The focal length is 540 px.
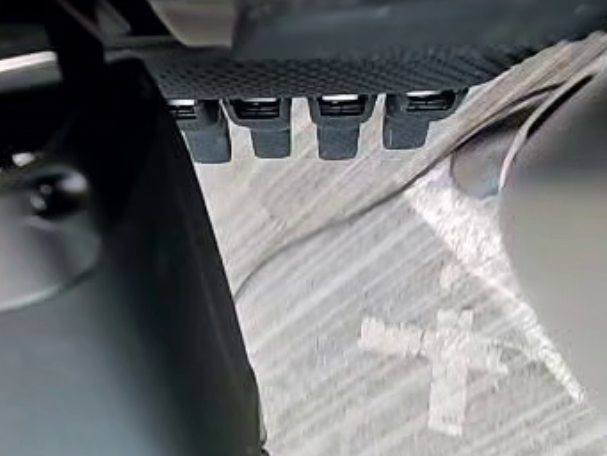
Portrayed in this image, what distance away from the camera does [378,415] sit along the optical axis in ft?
2.210

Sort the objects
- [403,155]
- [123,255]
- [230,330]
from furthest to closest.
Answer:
[403,155], [230,330], [123,255]

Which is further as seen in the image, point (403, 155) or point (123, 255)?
point (403, 155)

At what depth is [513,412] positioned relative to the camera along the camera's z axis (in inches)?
24.48

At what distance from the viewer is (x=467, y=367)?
2.068 ft

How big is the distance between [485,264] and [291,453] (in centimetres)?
36.5

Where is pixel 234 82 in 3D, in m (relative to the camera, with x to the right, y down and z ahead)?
(-0.012, -0.025, 0.094)

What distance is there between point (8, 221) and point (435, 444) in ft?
2.273

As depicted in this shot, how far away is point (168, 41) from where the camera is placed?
0.259 feet

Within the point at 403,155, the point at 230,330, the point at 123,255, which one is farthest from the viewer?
the point at 403,155

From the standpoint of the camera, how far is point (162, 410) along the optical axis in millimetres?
61

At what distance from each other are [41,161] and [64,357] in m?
0.019

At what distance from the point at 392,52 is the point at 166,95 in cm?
4.5

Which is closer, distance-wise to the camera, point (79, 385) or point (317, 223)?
point (79, 385)

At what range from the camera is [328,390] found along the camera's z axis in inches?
27.20

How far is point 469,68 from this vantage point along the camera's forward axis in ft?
0.295

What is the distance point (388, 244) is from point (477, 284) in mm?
110

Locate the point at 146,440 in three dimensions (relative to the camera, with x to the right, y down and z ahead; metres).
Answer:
(-0.018, 0.024, 0.061)

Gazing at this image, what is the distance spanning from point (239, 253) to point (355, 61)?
2.042 feet

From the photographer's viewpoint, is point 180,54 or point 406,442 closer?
point 180,54

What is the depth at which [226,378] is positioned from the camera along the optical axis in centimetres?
7.5

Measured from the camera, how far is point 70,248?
49 millimetres

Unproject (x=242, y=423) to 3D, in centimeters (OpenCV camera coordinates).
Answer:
(-0.9, 3.0, 8.2)
